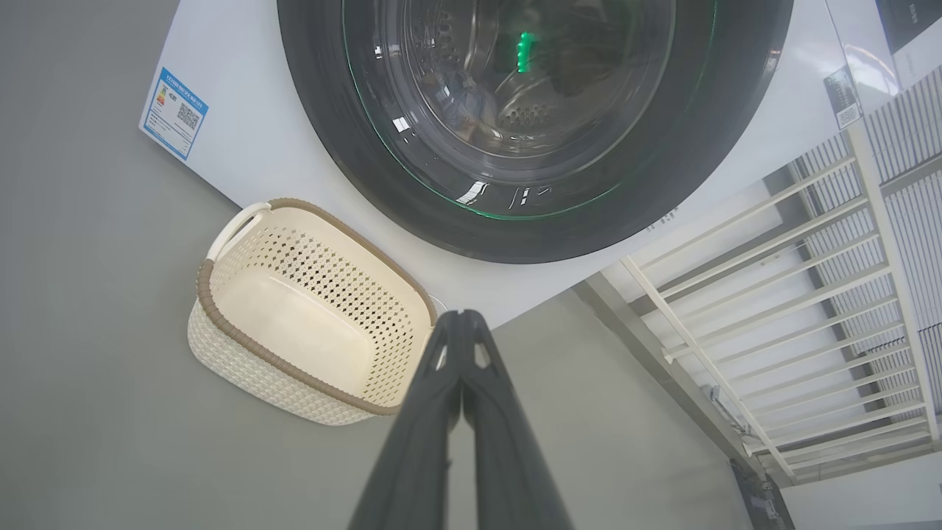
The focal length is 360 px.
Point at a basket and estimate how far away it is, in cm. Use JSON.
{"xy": [312, 317], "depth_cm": 52.7}
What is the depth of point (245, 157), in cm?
45.1
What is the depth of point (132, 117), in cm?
47.0
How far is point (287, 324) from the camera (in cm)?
49.2
